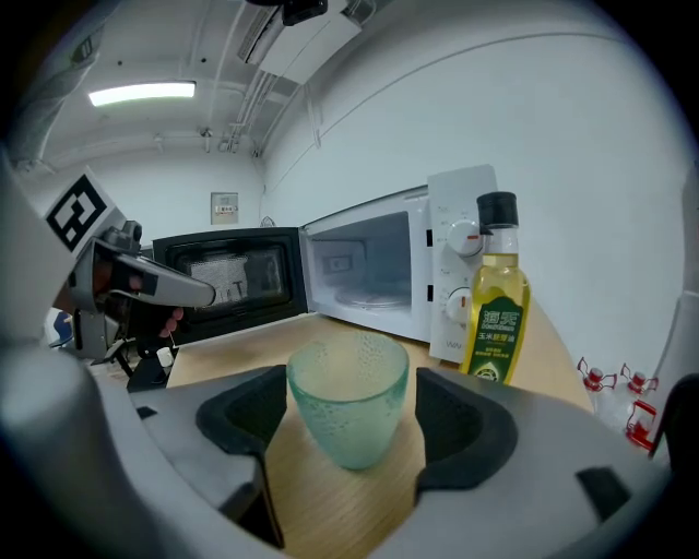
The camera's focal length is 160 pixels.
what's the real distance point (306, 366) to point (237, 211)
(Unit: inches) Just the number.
120.0
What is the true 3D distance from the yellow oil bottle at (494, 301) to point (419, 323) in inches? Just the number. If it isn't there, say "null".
5.8
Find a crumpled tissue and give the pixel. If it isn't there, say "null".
null
